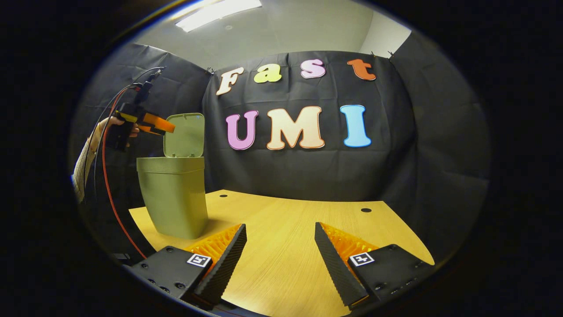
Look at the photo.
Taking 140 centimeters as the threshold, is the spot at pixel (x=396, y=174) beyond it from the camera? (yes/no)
no

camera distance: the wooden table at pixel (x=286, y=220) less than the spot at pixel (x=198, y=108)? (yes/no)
yes

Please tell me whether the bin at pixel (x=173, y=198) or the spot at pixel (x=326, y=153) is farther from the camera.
Looks like the spot at pixel (x=326, y=153).

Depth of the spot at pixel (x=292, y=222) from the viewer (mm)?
548 millimeters, roughly.

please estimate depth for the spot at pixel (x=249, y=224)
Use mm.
It's 523 millimeters away.

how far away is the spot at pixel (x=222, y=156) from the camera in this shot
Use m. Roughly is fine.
I'd say 1.05 meters.

